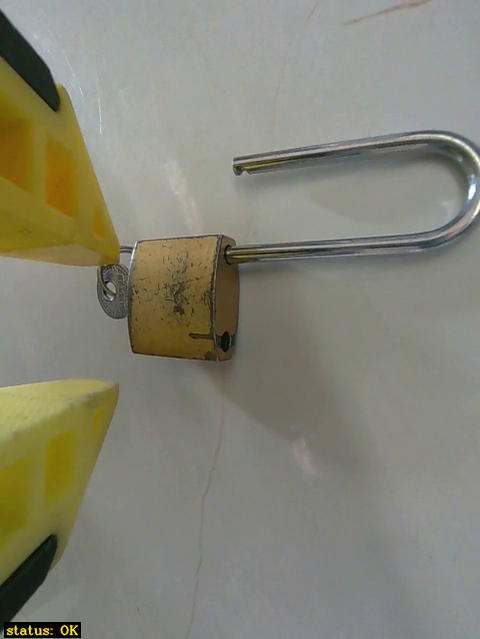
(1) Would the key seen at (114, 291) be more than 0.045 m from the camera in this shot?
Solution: Yep
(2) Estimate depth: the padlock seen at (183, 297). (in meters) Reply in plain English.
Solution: Around 0.090 m.
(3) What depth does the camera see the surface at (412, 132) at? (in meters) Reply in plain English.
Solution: The depth is 0.080 m.
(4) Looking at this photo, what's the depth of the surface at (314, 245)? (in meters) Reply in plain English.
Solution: Its depth is about 0.089 m.
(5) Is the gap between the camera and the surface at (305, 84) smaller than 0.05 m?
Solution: Nope
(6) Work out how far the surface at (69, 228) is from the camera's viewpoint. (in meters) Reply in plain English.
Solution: I'd estimate 0.068 m.
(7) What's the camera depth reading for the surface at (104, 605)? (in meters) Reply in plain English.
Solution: Roughly 0.125 m from the viewpoint.
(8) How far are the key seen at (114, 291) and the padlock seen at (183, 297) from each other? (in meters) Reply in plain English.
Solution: Best guess: 0.029 m.
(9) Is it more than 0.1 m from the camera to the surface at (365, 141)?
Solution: Nope
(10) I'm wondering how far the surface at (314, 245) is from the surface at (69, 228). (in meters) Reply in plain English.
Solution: About 0.051 m apart.
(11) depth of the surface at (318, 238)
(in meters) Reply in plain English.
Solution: Roughly 0.090 m from the viewpoint.
